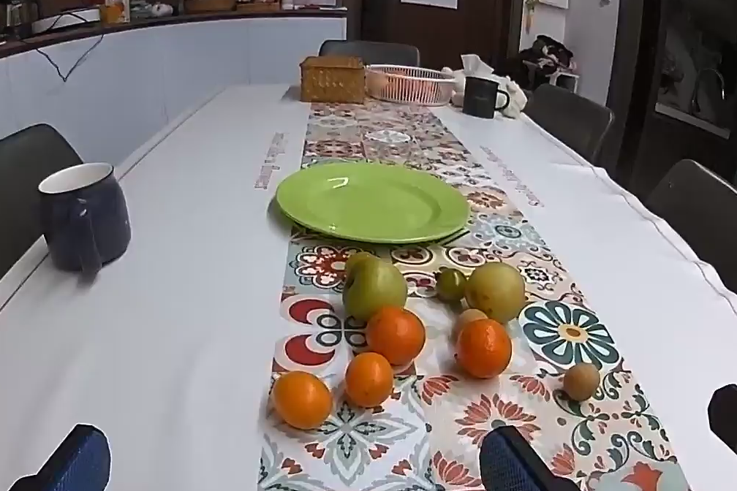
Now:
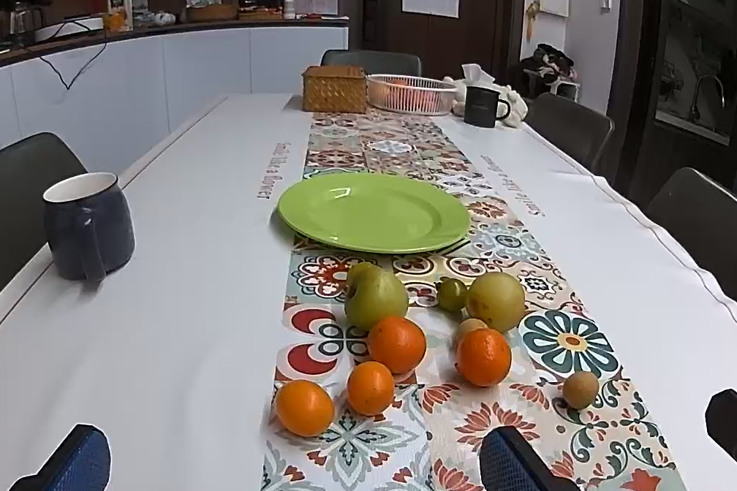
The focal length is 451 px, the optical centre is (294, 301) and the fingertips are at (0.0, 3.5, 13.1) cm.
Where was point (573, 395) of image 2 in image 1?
[574, 387]
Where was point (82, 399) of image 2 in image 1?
[80, 392]
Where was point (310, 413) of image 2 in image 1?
[308, 405]
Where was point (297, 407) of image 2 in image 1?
[295, 399]
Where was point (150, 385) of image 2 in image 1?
[146, 377]
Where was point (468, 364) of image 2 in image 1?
[468, 356]
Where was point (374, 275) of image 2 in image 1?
[373, 265]
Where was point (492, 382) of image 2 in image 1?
[492, 373]
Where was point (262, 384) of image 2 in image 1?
[259, 375]
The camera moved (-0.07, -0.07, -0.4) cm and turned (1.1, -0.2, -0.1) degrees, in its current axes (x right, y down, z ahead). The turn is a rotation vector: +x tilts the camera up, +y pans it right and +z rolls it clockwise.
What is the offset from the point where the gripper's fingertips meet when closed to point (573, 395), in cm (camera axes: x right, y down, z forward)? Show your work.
Match in image 1: (574, 387)
Lens distortion: too large to triangulate
Estimated depth ≈ 26.1 cm
Right of the camera ≈ 19.1 cm
Down from the camera ≈ 6.5 cm
Offset = (right, down, depth) - fingertips = (19.1, 6.5, 26.1) - (0.0, 3.5, 13.1) = (19.1, 3.0, 13.0) cm
If I closed now, would that point be between the fingertips? no
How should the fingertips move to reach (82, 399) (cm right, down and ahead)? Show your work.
Match in image 1: (80, 392)
Lens distortion: too large to triangulate
Estimated depth ≈ 28.3 cm
Right of the camera ≈ -14.7 cm
Down from the camera ≈ 6.8 cm
Offset = (right, down, depth) - fingertips = (-14.7, 6.8, 28.3) - (0.0, 3.5, 13.1) = (-14.7, 3.3, 15.2) cm
If I closed now, would that point be between the fingertips? no
